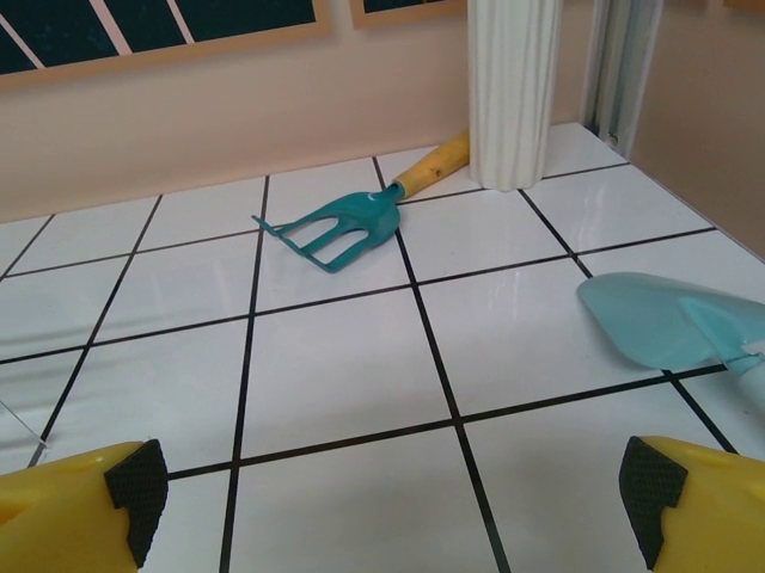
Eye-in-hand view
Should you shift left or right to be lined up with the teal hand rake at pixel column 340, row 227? left
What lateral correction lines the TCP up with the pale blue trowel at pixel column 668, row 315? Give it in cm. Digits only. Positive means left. -12.6
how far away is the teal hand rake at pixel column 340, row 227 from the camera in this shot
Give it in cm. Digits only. 33.9
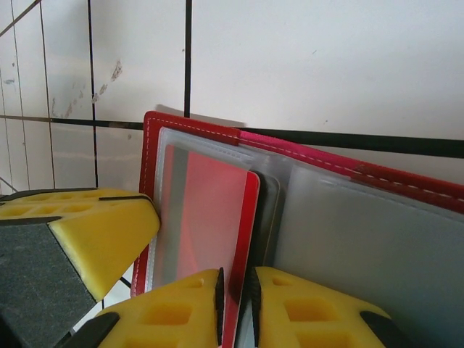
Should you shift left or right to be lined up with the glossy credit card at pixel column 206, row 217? left
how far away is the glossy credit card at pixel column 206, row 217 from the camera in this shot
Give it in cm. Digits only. 11.1
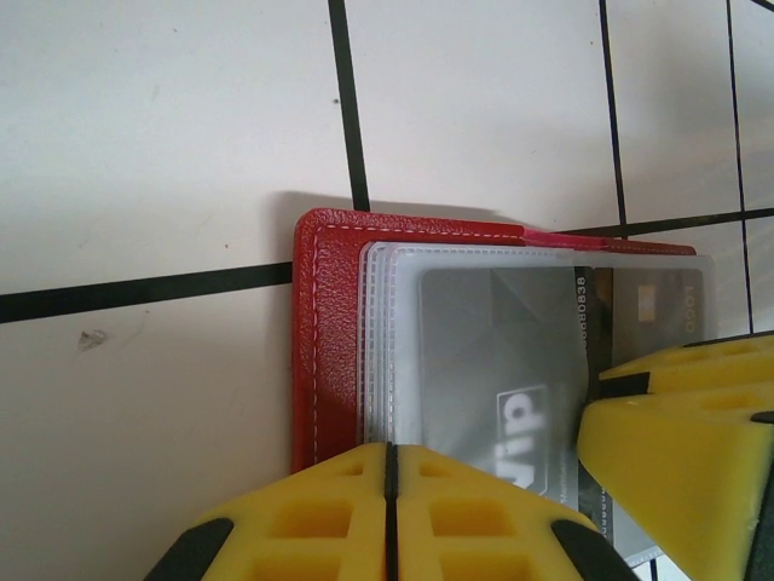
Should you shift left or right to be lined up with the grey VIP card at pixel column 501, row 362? right
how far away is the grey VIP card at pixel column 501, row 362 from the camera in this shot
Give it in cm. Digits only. 10.7
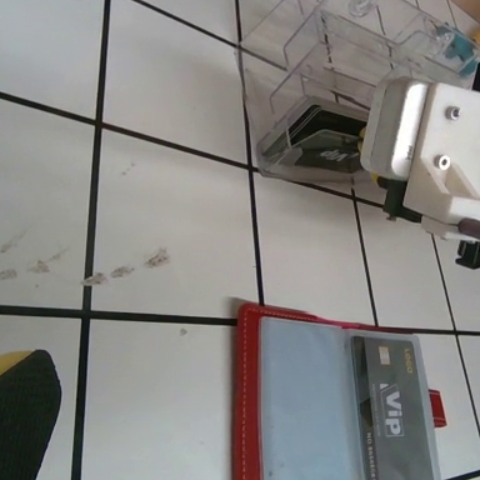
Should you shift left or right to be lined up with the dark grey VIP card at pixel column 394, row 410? right
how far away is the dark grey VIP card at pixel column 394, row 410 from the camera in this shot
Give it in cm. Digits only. 30.3
